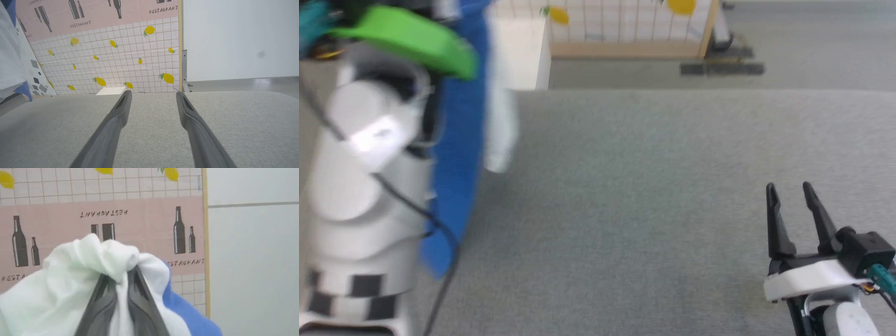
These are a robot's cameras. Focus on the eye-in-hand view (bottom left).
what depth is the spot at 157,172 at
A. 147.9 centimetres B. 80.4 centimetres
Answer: B
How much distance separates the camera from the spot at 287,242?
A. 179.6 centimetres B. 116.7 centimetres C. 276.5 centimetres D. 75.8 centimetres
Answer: B
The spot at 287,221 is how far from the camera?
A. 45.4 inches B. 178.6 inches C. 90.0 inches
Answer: A
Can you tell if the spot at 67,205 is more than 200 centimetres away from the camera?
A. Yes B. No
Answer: B
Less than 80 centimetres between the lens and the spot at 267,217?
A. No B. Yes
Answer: A
